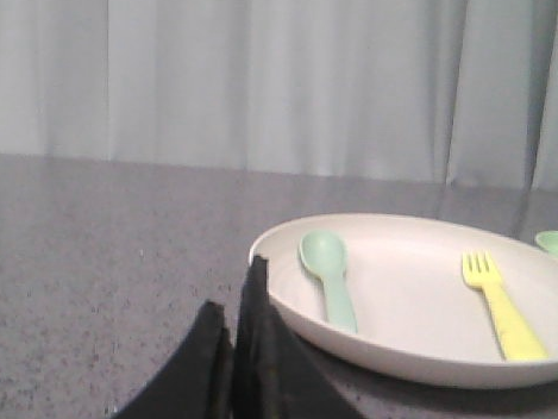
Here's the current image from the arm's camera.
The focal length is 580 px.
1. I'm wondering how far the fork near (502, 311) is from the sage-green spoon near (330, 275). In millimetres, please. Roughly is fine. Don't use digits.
One hundred eleven millimetres.
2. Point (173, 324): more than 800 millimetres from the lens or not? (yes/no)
No.
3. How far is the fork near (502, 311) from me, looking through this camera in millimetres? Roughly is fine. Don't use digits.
Three hundred seventy-nine millimetres.
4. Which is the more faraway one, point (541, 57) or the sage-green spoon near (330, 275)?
Point (541, 57).
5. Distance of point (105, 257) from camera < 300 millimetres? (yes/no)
No.
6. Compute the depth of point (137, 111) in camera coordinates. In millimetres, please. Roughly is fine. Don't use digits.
Seven hundred forty-four millimetres.
